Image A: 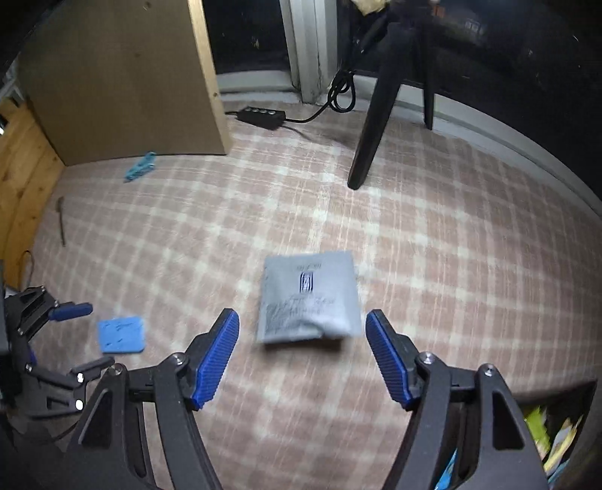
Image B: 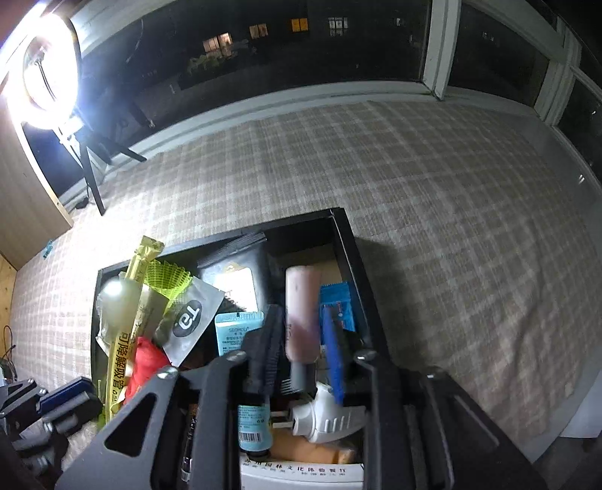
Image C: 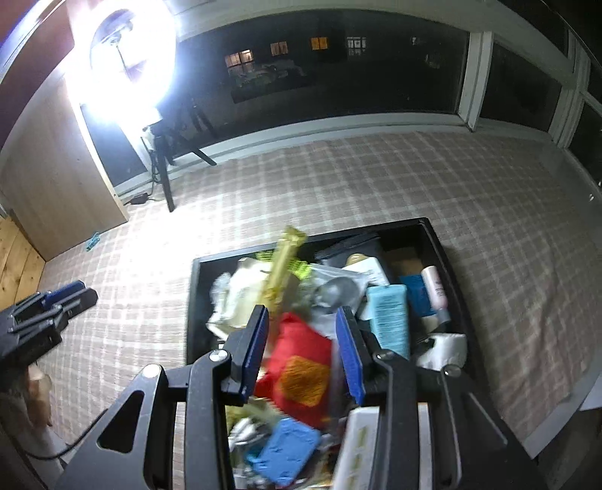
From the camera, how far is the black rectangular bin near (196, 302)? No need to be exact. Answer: 26 cm.
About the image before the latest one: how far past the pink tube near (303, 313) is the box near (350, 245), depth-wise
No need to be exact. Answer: 8 cm.
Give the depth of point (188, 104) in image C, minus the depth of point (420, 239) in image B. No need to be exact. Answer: 16 cm.
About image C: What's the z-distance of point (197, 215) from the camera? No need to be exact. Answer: 41 cm.
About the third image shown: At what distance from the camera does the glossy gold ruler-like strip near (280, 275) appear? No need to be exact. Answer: 21 cm.
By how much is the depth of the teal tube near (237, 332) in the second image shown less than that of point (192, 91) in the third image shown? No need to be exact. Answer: 23 cm.
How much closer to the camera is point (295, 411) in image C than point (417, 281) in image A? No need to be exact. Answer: 3 cm.
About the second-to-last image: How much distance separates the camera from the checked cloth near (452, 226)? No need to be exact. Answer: 25 cm.
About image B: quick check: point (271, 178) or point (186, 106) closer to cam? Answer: Point (271, 178).
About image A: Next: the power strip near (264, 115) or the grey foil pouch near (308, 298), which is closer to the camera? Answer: The grey foil pouch.
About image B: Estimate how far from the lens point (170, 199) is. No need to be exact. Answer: 32 cm.
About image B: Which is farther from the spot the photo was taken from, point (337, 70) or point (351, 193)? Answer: Point (337, 70).
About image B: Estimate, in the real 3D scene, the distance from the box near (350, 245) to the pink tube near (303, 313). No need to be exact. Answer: 10 cm.
